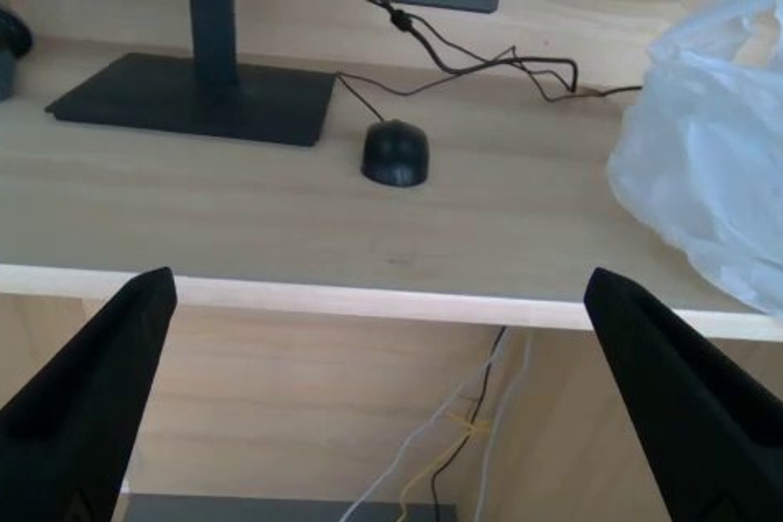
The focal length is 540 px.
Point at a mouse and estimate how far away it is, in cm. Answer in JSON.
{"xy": [393, 153], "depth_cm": 38.9}
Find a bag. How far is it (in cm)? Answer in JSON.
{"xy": [757, 167], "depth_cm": 28.7}
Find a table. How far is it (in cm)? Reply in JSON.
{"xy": [313, 280], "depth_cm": 27.0}
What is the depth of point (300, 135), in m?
0.439
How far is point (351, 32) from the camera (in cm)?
65.2
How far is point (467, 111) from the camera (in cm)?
55.5
